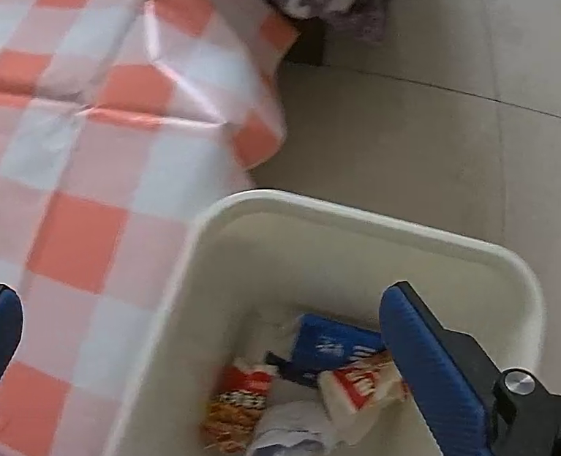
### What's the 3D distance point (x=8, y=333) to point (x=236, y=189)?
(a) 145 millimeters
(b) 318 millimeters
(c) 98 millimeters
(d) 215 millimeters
d

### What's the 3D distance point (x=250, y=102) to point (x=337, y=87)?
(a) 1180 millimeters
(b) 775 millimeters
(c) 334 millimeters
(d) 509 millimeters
c

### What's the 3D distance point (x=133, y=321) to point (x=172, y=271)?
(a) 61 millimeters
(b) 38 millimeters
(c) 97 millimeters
b

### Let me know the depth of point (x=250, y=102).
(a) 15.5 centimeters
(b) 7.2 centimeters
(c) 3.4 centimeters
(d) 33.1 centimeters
d

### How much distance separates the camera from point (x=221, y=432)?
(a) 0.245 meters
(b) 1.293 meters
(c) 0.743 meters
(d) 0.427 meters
d

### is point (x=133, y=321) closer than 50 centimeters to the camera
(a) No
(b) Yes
b

